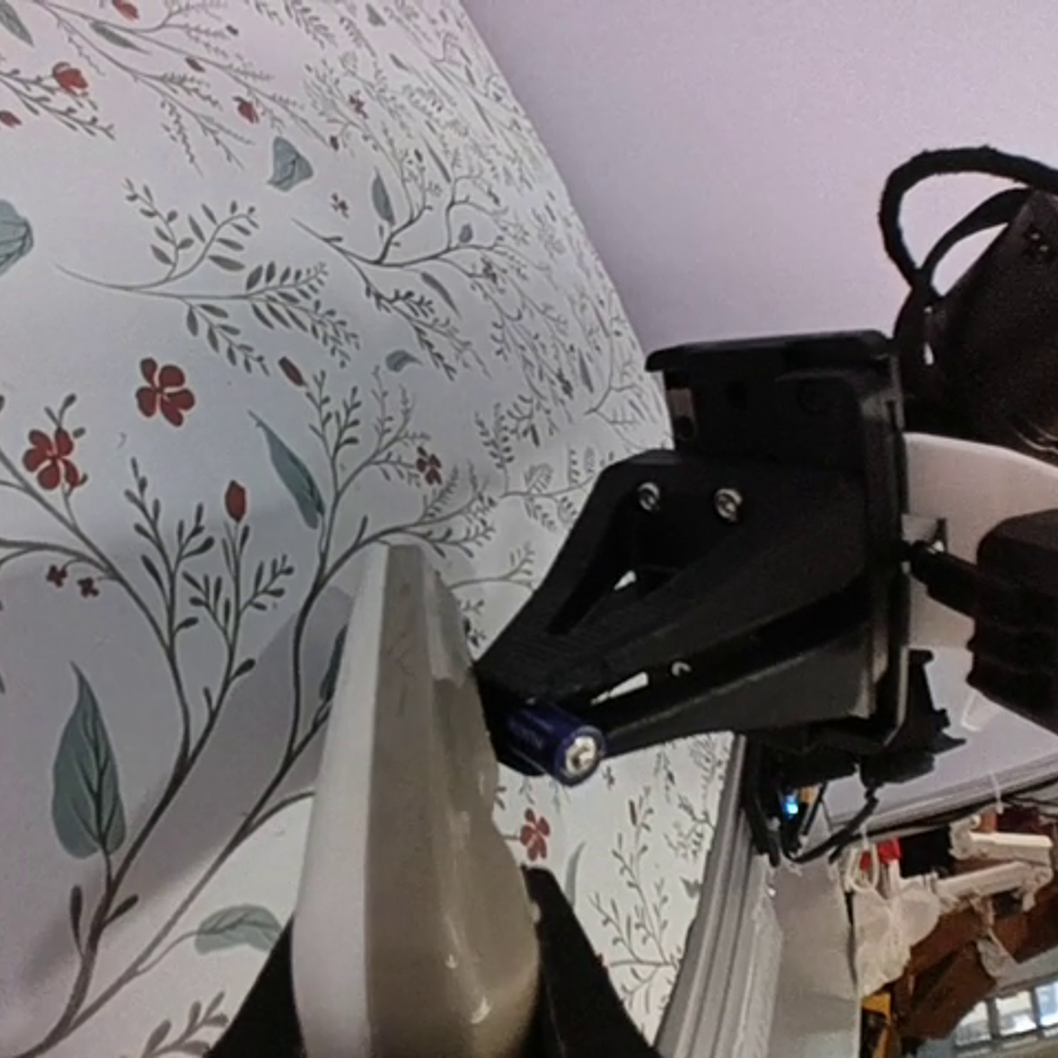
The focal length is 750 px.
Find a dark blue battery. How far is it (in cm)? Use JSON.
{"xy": [543, 737], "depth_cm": 11.2}
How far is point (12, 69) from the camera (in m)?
0.142
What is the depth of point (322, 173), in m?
0.255
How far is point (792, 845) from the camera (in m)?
0.516
